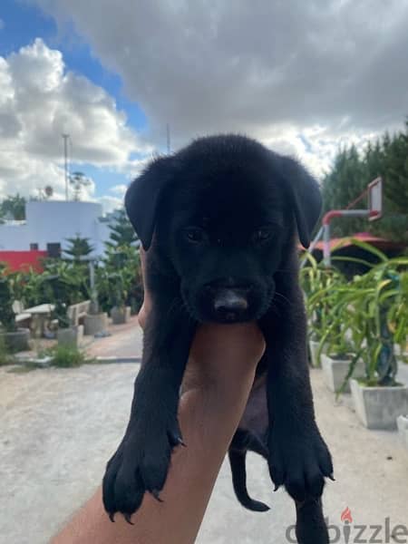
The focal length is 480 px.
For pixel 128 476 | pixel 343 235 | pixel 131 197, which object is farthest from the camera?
pixel 343 235

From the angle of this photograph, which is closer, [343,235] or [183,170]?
[183,170]

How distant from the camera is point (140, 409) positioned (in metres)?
1.32

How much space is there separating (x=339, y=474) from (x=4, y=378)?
5.13 m

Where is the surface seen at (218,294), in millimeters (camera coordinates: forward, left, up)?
(1312, -41, -61)

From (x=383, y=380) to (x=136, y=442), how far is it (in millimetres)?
3551

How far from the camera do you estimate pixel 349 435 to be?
4.13 m

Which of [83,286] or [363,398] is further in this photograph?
[83,286]

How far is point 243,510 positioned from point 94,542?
2.24 m

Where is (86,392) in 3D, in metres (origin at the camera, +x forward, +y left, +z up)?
(6.07, 1.49, -1.53)

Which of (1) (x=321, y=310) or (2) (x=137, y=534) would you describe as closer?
(2) (x=137, y=534)

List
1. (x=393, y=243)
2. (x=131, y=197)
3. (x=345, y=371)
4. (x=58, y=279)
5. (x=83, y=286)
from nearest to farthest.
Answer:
(x=131, y=197) < (x=345, y=371) < (x=58, y=279) < (x=83, y=286) < (x=393, y=243)

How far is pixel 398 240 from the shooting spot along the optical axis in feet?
62.7

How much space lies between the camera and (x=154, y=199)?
1.54 m

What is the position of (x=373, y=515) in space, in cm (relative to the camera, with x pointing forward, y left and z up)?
(297, -105, -151)

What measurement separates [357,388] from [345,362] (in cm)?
80

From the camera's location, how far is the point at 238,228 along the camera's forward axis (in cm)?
141

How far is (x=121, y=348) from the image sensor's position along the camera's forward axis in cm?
904

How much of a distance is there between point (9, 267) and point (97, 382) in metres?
4.29

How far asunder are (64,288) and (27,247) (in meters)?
22.1

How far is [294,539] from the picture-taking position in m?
2.84

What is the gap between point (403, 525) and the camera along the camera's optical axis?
2.84m

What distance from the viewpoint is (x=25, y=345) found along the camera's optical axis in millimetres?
9000
